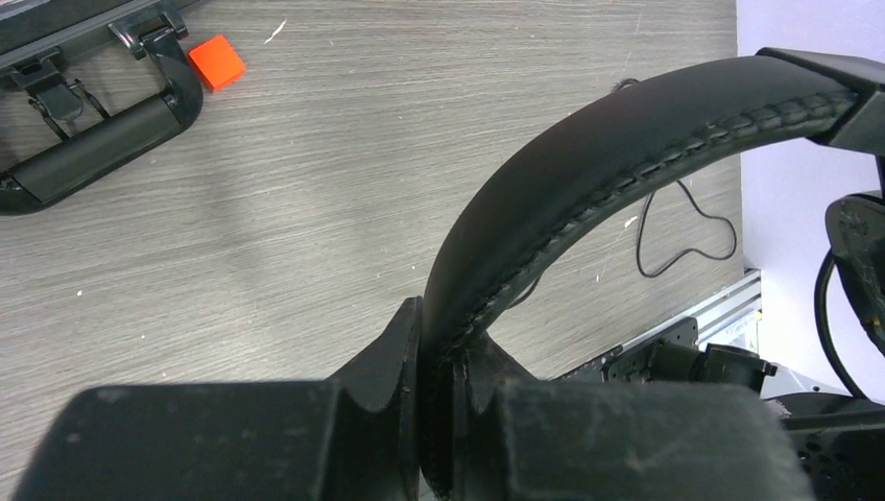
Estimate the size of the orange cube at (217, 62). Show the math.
Actual span ≈ 2.7 cm
Endpoints: (199, 73), (235, 52)
Span in pixels = √((235 - 199)² + (73 - 52)²) = 42 px
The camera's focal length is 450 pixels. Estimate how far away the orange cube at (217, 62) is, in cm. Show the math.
Depth = focal length × actual span / span in pixels = 450 × 2.7 / 42 = 28.9 cm
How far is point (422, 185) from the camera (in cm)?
40.6
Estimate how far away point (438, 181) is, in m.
0.415
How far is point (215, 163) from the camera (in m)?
0.317
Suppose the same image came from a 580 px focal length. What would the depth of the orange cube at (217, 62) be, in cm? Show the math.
Depth = focal length × actual span / span in pixels = 580 × 2.7 / 42 = 37.3 cm
